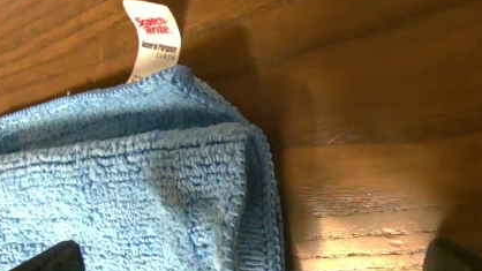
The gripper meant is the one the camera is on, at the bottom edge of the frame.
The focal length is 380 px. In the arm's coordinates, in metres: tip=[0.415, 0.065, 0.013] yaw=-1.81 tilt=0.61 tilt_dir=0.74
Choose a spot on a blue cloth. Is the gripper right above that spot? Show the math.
Blue cloth: at (126, 168)
Where the gripper would land: (280, 245)
Offset right in the image: about -0.049 m
Offset up in the image: about 0.020 m
Image right, in the arm's axes = (cos(yaw), sin(yaw)) = (cos(-1.81), sin(-1.81)) = (-0.237, -0.972)
Image up, in the arm's axes = (-sin(yaw), cos(yaw)) = (0.972, -0.237)
Move = offset right * image right + offset up * image up = -0.049 * (-0.237, -0.972) + 0.020 * (0.972, -0.237) = (0.031, 0.043) m
New position = tip + move = (0.415, 0.065) + (0.031, 0.043) = (0.446, 0.108) m
Distance to move = sqrt(0.031^2 + 0.043^2) = 0.053 m
Lined up (within 0.02 m)? 0.053 >= 0.02, so no
